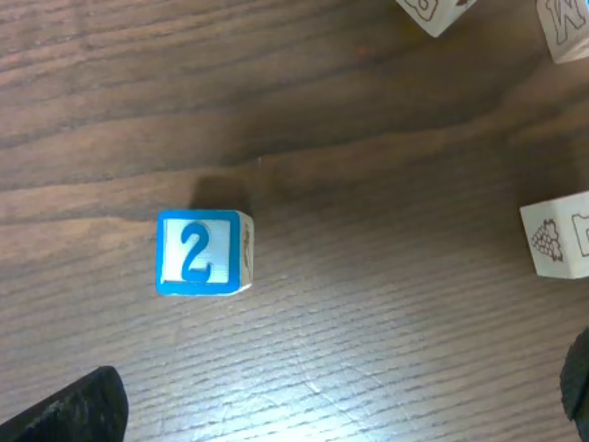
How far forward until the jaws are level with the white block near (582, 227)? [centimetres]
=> Still 7.6 cm.
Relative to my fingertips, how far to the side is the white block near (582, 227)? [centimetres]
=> Approximately 9.1 cm right.
